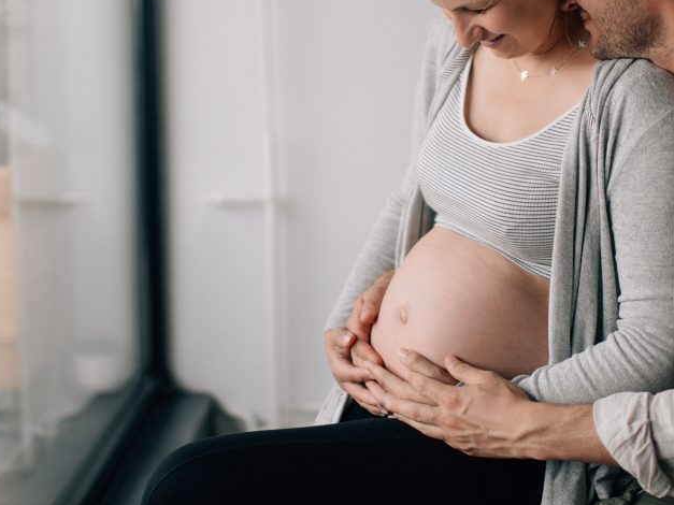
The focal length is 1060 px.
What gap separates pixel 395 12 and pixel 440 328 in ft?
5.10

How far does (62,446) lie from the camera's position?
2184mm

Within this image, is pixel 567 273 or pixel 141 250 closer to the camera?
pixel 567 273

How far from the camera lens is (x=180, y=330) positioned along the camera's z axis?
9.67ft

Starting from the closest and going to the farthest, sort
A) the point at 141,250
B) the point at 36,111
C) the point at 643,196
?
the point at 643,196 → the point at 36,111 → the point at 141,250

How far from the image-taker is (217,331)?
294 cm

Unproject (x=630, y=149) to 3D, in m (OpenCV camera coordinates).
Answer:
(0.32, -0.11, 1.16)

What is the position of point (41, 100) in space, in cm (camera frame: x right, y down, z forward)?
(-56, -29, 200)

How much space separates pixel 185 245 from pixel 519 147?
5.62 ft

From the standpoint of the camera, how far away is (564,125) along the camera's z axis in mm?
1269

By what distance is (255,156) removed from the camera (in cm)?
283

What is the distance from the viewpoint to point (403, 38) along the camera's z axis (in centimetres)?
273

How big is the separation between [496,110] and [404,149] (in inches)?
55.7

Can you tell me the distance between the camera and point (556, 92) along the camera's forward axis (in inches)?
51.8

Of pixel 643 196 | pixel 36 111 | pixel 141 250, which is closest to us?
pixel 643 196

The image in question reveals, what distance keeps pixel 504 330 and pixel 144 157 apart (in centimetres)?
168

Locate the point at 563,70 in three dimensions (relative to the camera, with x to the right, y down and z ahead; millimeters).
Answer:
(285, -229, 1325)

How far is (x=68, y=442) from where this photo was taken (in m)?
2.23

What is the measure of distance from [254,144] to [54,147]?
0.81 m

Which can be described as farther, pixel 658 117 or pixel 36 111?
pixel 36 111

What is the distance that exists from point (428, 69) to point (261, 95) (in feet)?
4.19

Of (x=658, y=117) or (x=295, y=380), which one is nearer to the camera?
(x=658, y=117)

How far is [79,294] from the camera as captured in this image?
2287 millimetres
